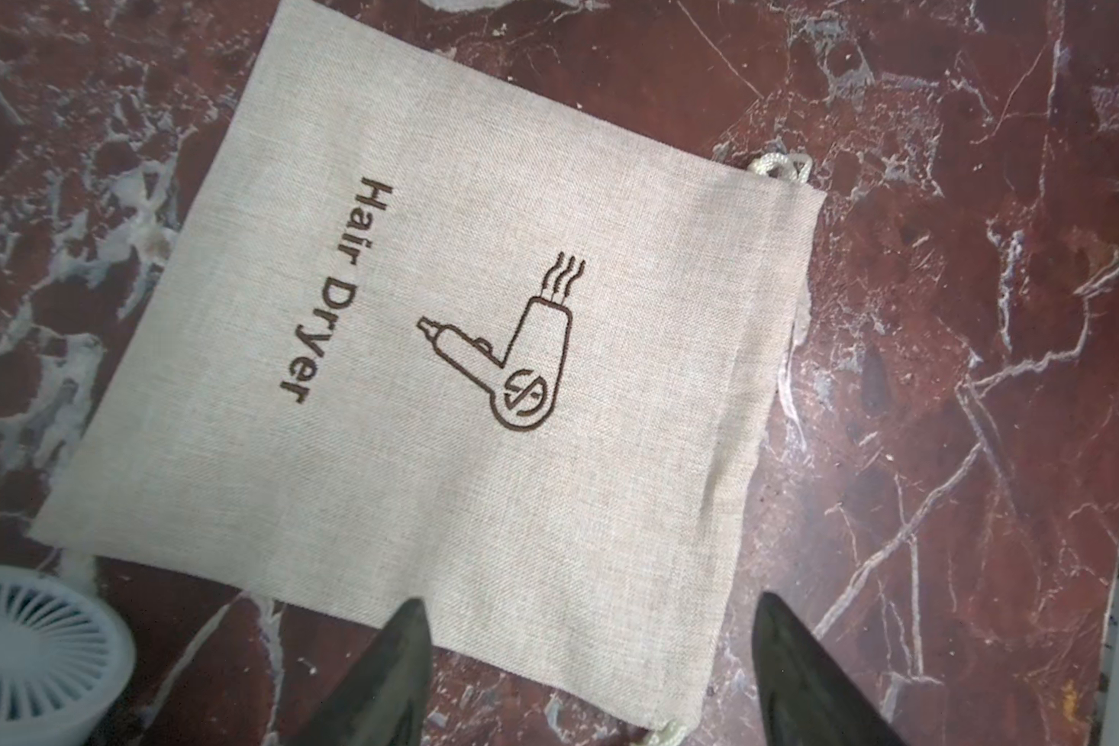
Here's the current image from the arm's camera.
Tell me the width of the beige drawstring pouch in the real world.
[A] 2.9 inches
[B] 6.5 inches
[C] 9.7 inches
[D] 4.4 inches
C

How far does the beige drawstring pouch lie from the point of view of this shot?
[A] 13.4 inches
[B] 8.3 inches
B

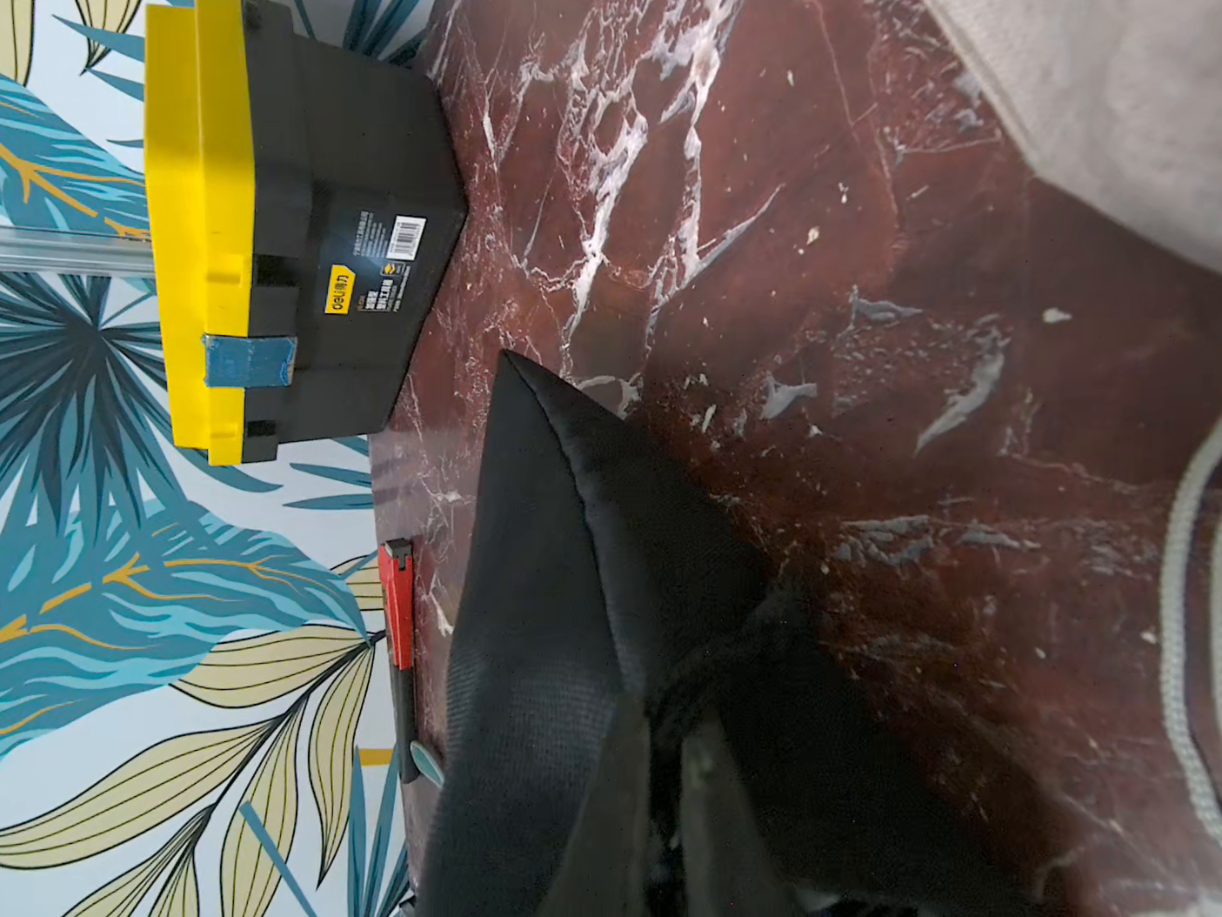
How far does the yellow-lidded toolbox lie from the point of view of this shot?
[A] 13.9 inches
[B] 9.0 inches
A

